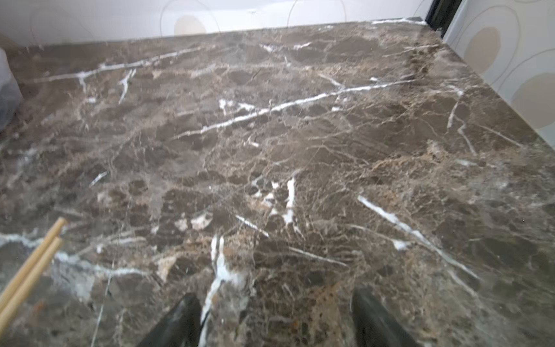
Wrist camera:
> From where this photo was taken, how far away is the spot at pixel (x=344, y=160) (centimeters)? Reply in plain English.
The spot at pixel (x=344, y=160) is at a depth of 19.3 centimeters.
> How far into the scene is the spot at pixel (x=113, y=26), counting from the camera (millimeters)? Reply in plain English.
From where the picture was taken, the spot at pixel (x=113, y=26) is about 377 millimeters away.
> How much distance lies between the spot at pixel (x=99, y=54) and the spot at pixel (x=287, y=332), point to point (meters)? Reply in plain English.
The vector from the spot at pixel (x=99, y=54) to the spot at pixel (x=287, y=332) has a length of 0.423 meters.
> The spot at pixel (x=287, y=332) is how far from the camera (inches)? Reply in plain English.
The estimated depth of the spot at pixel (x=287, y=332) from the camera is 4.9 inches.
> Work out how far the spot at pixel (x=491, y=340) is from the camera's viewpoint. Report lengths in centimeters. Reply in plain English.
Relative to the camera, the spot at pixel (x=491, y=340) sits at a depth of 11.8 centimeters.
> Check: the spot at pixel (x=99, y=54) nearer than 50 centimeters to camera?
yep
